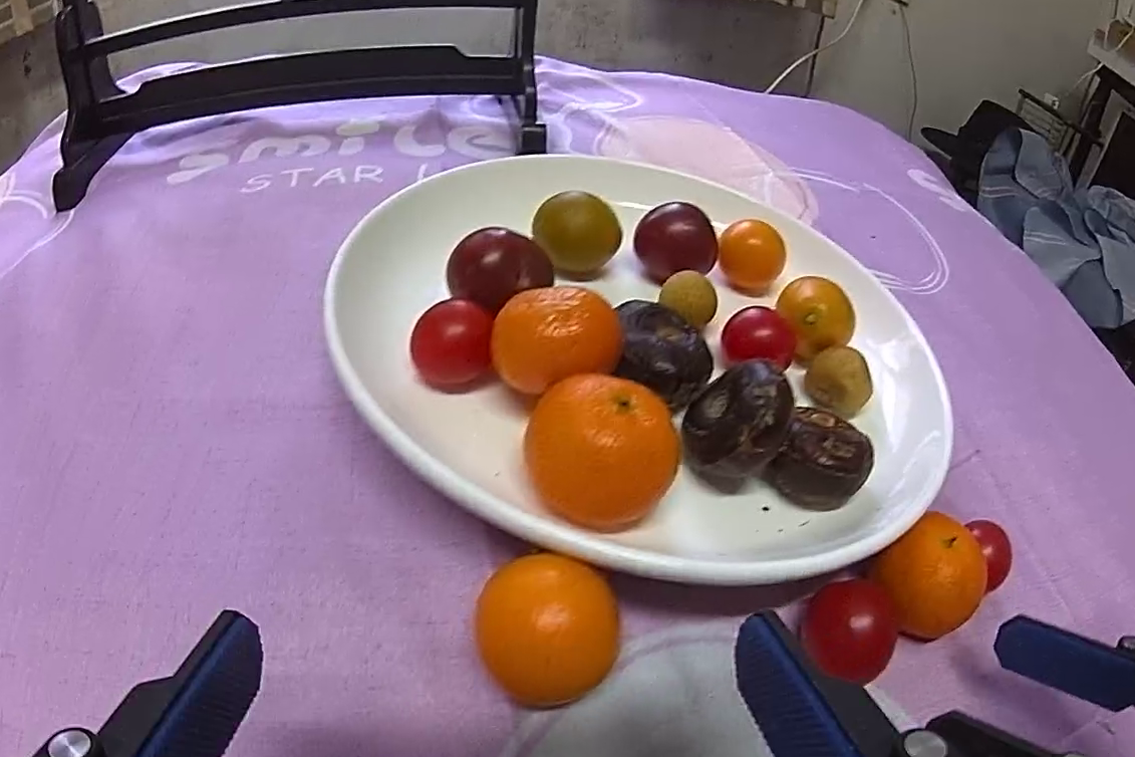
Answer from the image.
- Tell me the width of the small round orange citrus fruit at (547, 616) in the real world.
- 4cm
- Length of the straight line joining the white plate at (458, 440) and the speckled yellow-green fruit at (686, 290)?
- 11cm
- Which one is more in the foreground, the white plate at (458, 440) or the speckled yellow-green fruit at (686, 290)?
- the white plate
